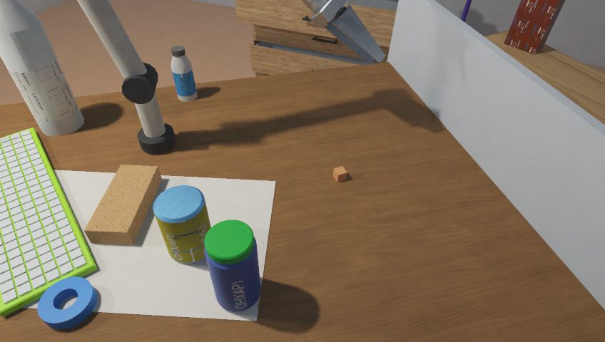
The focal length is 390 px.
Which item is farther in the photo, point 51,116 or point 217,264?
point 51,116

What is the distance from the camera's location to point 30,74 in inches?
29.28

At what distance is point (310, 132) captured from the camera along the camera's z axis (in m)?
0.88

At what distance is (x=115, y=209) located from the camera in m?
0.65

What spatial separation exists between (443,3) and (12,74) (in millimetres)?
2559

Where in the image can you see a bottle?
(182, 75)

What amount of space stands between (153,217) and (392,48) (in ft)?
2.59

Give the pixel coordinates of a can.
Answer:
(182,222)

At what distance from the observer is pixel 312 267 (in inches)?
24.47

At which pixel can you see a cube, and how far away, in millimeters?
(339, 174), 752 millimeters

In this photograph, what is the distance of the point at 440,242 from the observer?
0.66 metres

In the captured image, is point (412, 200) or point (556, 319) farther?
point (412, 200)

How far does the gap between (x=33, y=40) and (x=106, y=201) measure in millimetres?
341

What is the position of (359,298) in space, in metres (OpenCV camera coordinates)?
(0.087, 0.192, 0.585)

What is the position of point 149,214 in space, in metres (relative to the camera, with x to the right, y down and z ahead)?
(-0.273, 0.078, 0.690)

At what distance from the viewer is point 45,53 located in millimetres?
745

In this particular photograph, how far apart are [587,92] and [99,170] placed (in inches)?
48.75

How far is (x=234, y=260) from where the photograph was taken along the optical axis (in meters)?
0.47

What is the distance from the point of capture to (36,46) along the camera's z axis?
726 millimetres
